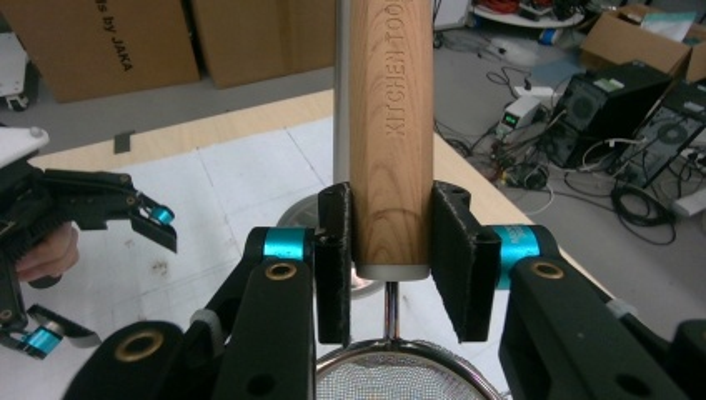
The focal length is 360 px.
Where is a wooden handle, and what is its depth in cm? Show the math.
Location: (390, 22)
Edge pixels: (350, 140), (432, 140)
Apparent size = 432 - 350 = 82 px
Actual size ≈ 2.2 cm
Depth = focal length · actual size / apparent size = 360 · 2.2 / 82 = 9.7 cm
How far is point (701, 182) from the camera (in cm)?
146.1
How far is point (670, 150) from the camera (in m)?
1.292
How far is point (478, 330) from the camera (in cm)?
8.0
